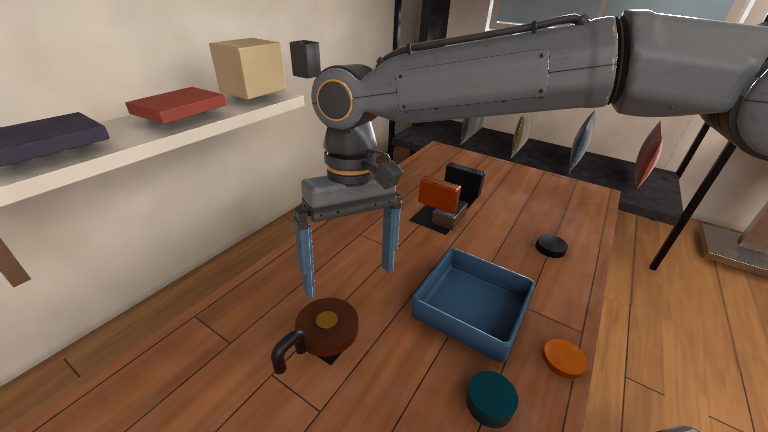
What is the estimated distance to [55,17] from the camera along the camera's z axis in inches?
40.51

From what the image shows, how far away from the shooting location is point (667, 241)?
175.7 cm

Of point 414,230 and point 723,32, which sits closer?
point 723,32

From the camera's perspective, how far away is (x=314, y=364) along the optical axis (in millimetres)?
559

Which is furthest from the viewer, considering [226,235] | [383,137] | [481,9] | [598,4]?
[383,137]

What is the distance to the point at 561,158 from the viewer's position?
221.2 centimetres

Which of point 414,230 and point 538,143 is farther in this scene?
point 538,143

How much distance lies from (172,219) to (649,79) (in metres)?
1.725

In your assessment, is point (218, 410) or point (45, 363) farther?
point (45, 363)

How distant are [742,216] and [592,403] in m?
1.853

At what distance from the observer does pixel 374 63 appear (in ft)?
7.962

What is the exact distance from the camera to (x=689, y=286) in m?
1.766

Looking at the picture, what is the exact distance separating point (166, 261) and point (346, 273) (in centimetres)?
126.6

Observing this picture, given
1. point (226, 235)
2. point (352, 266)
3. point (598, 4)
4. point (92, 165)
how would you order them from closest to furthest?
1. point (352, 266)
2. point (92, 165)
3. point (226, 235)
4. point (598, 4)

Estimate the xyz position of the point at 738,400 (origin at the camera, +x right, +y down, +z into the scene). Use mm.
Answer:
(1310, 682, 1281)

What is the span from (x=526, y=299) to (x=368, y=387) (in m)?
0.317

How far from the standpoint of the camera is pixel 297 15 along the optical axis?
68.88 inches

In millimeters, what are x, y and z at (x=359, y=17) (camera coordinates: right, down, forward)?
(-151, -1225, 2140)

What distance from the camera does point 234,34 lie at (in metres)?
1.507

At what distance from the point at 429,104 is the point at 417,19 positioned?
270.8 centimetres

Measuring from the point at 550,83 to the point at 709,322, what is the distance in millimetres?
1924

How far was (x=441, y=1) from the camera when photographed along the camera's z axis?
2243 millimetres

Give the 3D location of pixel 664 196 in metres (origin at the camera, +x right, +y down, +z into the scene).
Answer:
(1.501, -0.104, 1.854)
